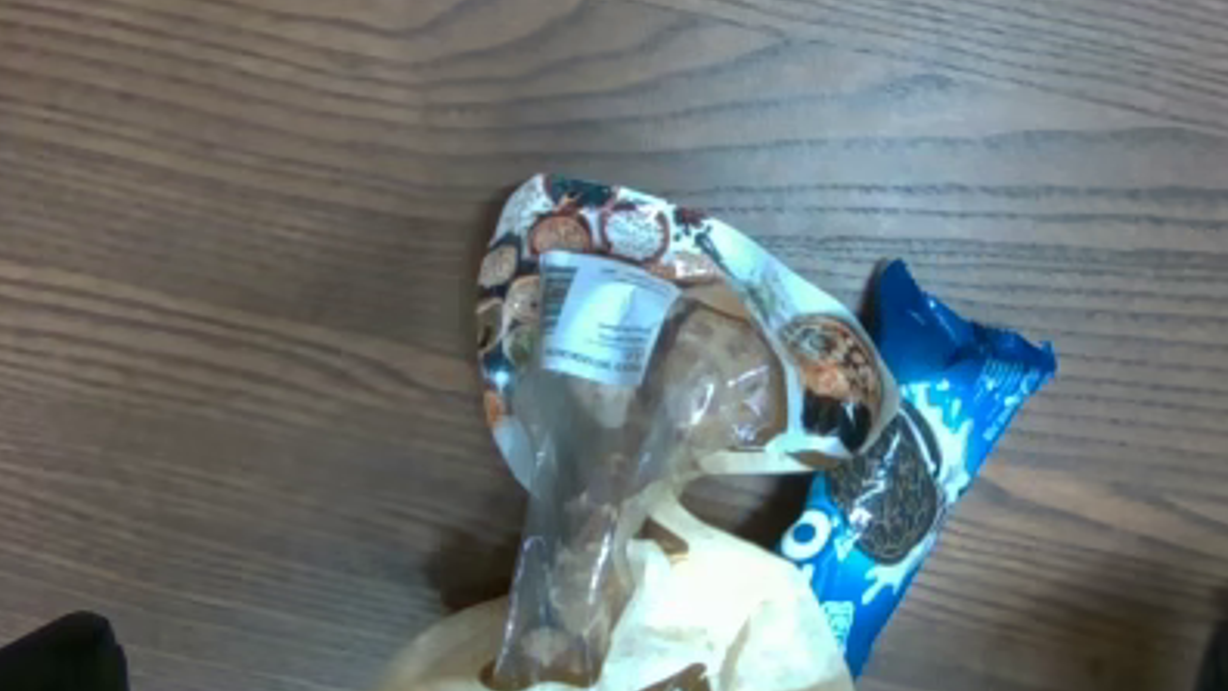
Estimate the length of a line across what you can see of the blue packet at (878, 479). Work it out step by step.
Real size ≈ 9.5 cm
Opposite edges: (815, 592), (968, 320)
Size in pixels = √((968 − 815)² + (592 − 320)²) = 312 px
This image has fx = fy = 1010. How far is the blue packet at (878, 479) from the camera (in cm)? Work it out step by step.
Depth = focal length × real size ÷ size in pixels = 1010 × 9.5 ÷ 312 = 30.8 cm
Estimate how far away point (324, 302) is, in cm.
32.5
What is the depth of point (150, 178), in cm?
32.1
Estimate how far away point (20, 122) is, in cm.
31.9
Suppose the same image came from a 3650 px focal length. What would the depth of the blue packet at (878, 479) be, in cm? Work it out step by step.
Depth = focal length × real size ÷ size in pixels = 3650 × 9.5 ÷ 312 = 111.1 cm
